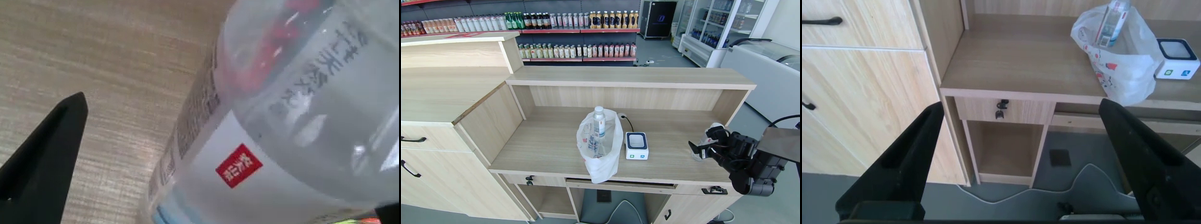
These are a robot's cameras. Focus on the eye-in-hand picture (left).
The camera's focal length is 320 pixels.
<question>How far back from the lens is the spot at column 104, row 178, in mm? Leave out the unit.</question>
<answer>197</answer>
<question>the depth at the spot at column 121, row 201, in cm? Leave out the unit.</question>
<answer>19.3</answer>
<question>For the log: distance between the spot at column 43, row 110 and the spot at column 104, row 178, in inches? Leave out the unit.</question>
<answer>2.5</answer>
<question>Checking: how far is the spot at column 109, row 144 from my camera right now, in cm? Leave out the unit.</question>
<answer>20.7</answer>
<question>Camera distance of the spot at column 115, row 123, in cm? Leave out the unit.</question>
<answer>21.5</answer>
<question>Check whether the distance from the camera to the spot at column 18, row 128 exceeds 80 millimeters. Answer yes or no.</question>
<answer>Yes.</answer>
